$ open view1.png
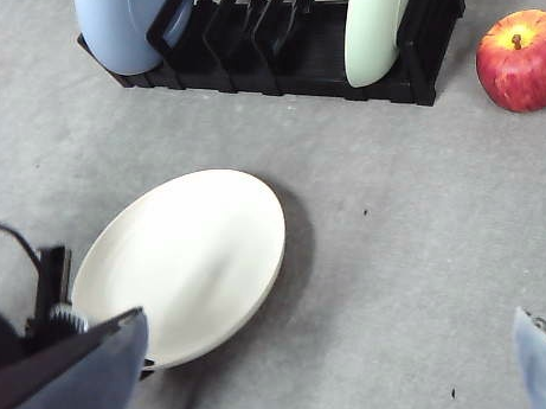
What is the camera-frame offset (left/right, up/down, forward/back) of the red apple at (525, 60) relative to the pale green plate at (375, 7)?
113 mm to the right, 30 mm down and 25 mm forward

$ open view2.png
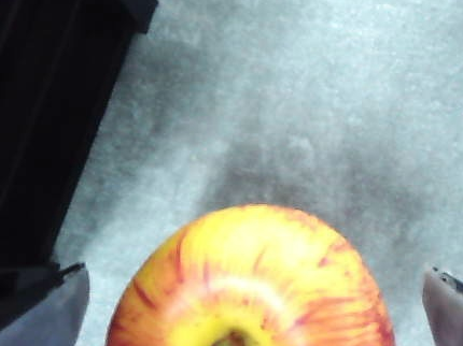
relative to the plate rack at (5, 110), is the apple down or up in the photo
down

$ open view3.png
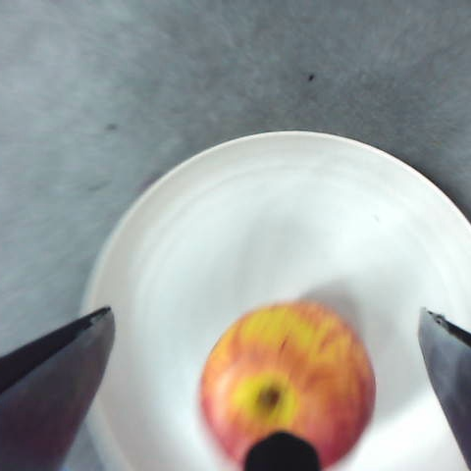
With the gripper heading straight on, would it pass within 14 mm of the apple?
no

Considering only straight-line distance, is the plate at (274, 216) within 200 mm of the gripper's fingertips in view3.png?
yes

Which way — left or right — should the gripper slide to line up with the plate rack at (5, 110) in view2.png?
left

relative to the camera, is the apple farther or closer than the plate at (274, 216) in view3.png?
closer

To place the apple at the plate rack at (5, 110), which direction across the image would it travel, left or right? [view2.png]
left

